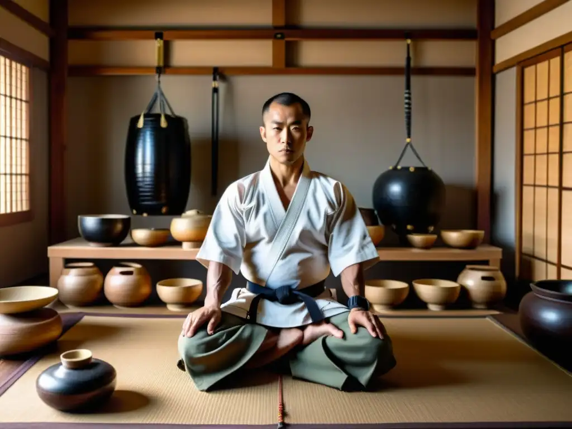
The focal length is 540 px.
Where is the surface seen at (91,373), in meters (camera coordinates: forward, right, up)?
(2.02, -0.73, -0.60)

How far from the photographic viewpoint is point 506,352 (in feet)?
9.14

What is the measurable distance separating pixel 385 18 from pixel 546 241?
2255 millimetres

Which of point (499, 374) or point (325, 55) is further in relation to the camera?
point (325, 55)

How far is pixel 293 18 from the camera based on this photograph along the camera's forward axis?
4582mm

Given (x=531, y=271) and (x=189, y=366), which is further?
(x=531, y=271)

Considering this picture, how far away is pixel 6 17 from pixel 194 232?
199 cm

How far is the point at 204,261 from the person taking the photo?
2.56 meters

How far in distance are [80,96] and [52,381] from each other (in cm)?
322

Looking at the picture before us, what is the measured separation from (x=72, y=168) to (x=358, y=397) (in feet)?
11.3

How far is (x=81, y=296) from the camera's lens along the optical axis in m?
3.70

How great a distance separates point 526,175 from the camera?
13.5ft

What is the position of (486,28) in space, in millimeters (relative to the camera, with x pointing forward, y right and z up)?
(4527, 1686, 1564)

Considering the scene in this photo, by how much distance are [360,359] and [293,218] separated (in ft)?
2.27

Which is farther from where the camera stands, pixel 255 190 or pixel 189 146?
pixel 189 146

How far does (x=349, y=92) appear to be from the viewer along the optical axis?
182 inches

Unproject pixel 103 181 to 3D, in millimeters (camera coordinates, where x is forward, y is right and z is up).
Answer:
(4660, -1581, 288)

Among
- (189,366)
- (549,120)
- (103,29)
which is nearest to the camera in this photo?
(189,366)

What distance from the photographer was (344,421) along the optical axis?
6.41ft

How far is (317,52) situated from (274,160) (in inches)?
92.7

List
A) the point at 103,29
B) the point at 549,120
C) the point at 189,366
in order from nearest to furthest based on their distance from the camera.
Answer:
the point at 189,366 → the point at 549,120 → the point at 103,29

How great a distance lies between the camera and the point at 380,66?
15.1 ft

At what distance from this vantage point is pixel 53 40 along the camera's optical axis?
4.49 metres
